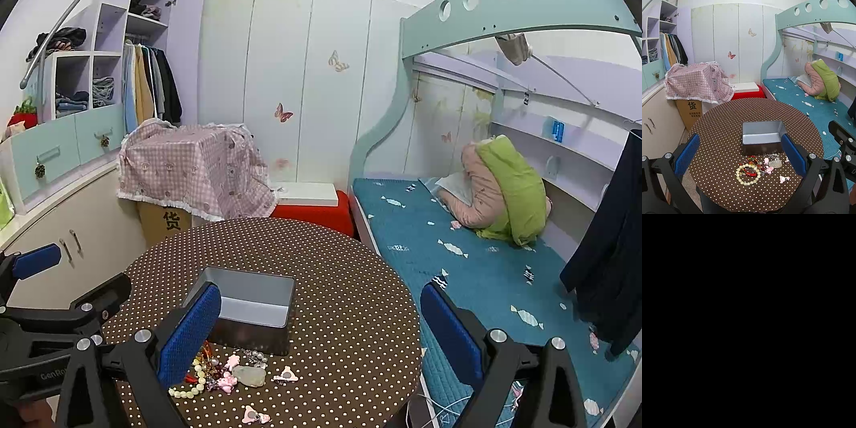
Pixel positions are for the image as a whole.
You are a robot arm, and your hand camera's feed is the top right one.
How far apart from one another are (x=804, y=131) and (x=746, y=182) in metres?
0.313

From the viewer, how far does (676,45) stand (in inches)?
36.23

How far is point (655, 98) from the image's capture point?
2.073ft

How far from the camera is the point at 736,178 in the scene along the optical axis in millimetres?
233

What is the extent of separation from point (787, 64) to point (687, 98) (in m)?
1.693

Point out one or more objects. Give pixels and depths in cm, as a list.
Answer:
- dotted counter (724,118): 45.9 cm

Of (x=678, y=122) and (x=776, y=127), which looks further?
(x=678, y=122)

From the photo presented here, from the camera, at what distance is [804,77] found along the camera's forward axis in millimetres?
1388

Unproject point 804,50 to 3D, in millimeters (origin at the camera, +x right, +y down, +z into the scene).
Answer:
(1108, -1080, 1520)

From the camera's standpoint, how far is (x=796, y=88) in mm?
1446

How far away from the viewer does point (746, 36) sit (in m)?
1.314

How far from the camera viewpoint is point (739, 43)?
1365 millimetres

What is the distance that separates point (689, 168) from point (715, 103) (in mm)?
823

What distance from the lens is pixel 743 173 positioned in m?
0.246

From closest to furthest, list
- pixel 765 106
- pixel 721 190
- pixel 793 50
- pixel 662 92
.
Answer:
pixel 721 190 < pixel 765 106 < pixel 662 92 < pixel 793 50

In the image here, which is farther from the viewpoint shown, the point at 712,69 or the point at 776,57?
the point at 776,57

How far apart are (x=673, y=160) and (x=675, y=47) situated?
4.978 feet

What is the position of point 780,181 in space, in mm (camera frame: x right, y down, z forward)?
(95, 211, 220)
